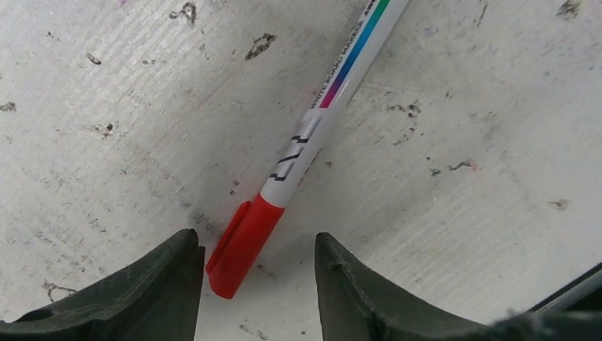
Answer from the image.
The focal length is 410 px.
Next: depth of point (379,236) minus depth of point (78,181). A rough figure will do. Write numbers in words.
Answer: Two centimetres.
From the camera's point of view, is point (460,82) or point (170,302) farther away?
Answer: Point (460,82).
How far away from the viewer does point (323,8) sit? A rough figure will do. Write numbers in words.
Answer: Thirteen centimetres.
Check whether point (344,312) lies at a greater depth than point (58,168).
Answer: No.
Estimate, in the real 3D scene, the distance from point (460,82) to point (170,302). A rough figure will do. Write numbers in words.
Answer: Eleven centimetres.
